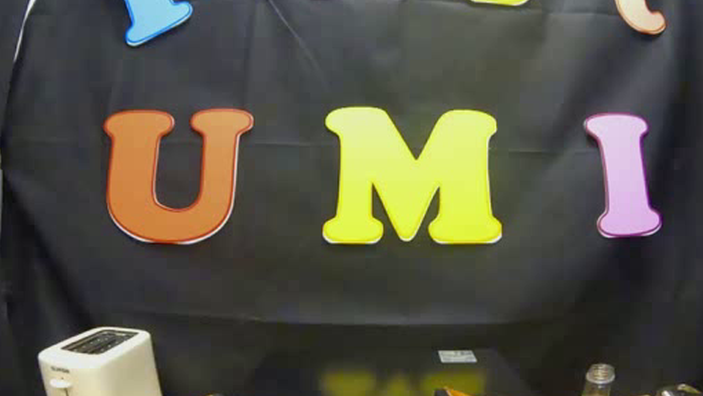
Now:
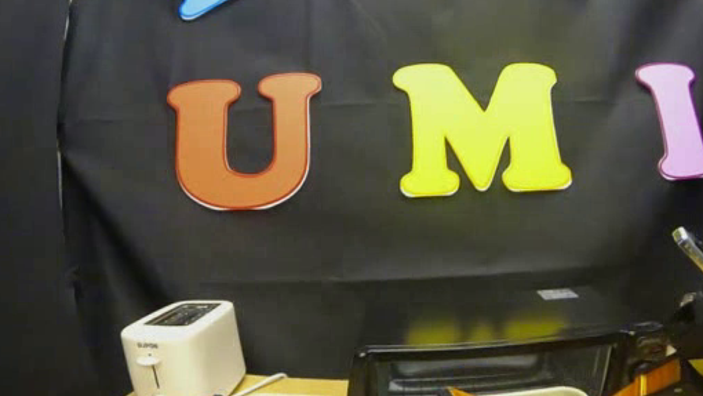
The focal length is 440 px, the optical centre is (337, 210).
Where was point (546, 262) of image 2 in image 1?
[467, 316]
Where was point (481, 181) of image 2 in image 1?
[406, 231]
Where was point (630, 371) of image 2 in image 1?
out of view
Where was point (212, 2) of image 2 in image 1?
[158, 29]
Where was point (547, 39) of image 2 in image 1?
[494, 84]
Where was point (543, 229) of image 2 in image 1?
[467, 282]
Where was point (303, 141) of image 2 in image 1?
[230, 179]
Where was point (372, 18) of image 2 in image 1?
[313, 55]
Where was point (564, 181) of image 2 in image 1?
[493, 235]
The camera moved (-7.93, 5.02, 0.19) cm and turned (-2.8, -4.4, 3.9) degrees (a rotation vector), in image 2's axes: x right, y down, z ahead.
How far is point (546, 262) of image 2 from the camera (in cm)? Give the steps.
In image 1: (467, 316)
Lens distortion: too large to triangulate
Estimated depth: about 74.3 cm
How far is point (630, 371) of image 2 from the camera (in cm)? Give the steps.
In image 1: out of view, so can't triangulate
Estimated depth: about 34.2 cm
